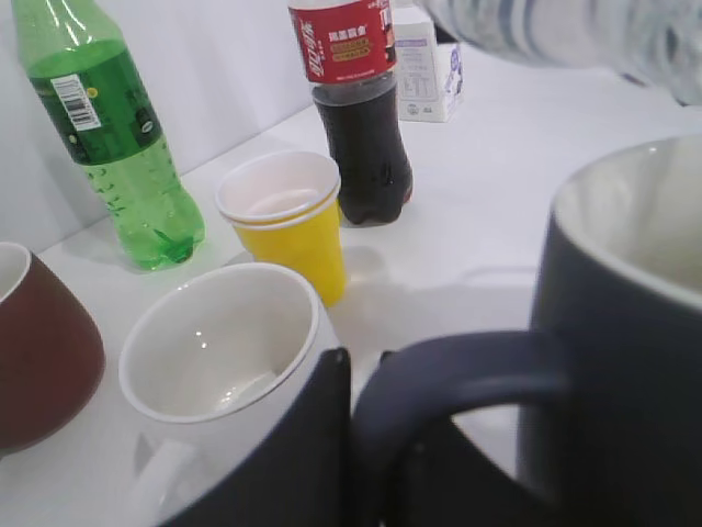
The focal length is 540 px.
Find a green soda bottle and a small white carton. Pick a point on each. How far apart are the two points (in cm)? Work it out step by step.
Green soda bottle: pixel (111, 132), depth ≈ 34.3 cm
Small white carton: pixel (426, 76), depth ≈ 50.8 cm
Offset across the image ≈ 23.8 cm
Depth offset = 50.8 − 34.3 = 16.5 cm
Total distance = √(offset across the image² + depth offset²) = √(23.8² + 16.5²) = 29.0 cm
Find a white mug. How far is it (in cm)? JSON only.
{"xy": [214, 346], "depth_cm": 25.9}
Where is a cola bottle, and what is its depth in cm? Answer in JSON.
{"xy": [358, 111], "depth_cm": 35.9}
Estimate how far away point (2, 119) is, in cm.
41.2
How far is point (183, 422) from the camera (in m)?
0.19
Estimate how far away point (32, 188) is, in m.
0.44
